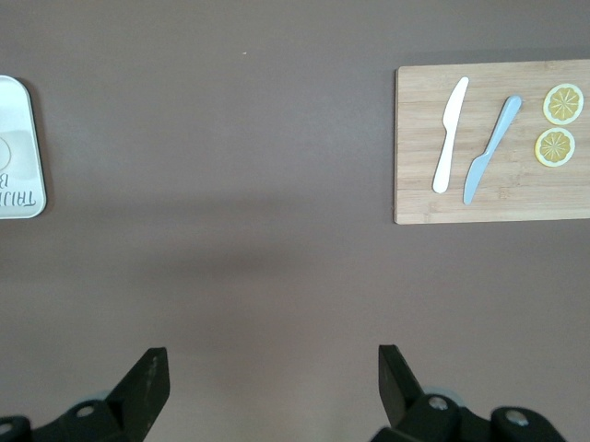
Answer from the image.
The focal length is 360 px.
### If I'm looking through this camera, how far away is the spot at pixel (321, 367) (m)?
Around 0.624 m

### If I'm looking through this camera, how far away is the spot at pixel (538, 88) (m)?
Around 0.526 m

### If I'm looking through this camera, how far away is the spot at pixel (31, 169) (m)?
Around 0.569 m

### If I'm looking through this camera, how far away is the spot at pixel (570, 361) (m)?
Around 0.614 m

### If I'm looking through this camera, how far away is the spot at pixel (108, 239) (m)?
Around 0.590 m

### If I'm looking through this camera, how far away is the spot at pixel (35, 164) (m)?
Around 0.568 m

